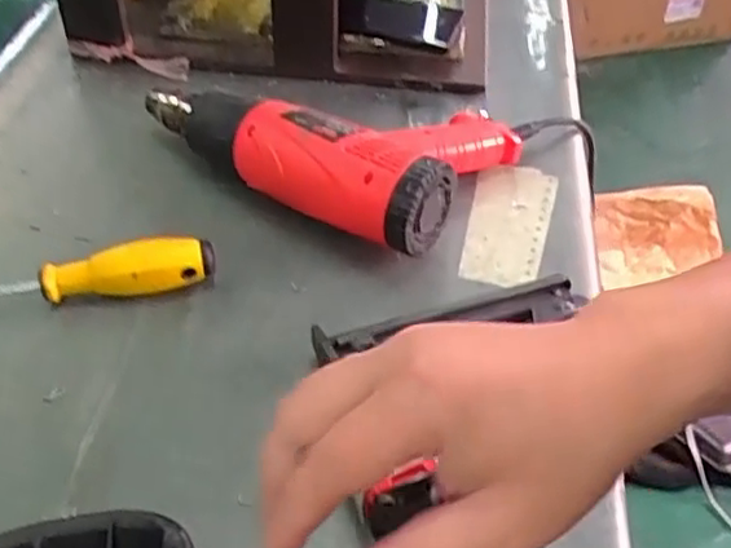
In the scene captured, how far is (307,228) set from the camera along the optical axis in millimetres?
595

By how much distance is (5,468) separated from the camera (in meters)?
0.464

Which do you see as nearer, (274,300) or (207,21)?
(274,300)

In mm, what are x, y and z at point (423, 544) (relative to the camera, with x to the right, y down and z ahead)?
(20, 91, 274)

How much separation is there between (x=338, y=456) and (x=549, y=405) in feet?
0.240

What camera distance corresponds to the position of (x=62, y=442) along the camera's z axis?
0.471 metres

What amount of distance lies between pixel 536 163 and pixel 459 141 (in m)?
0.080

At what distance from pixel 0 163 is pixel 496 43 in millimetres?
468

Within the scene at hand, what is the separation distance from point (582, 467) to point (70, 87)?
617 millimetres

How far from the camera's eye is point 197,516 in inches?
17.23

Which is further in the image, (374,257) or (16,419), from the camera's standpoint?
(374,257)

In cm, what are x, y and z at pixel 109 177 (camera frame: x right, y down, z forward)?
(-20.8, -7.8, 66.2)

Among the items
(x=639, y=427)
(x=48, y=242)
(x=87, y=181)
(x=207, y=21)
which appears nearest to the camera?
(x=639, y=427)

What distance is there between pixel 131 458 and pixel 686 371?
30.8 cm

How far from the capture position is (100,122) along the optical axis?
715 mm

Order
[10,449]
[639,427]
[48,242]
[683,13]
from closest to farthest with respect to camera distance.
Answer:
[639,427] < [10,449] < [48,242] < [683,13]

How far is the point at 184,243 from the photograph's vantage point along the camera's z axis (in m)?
0.544

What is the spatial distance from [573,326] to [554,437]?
51 millimetres

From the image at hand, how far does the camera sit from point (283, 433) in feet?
0.971

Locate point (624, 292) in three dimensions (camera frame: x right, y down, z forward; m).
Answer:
(0.102, 0.007, 0.319)

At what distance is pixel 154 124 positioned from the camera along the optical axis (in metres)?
0.688

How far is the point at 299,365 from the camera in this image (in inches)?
20.49

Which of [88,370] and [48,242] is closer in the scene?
[88,370]
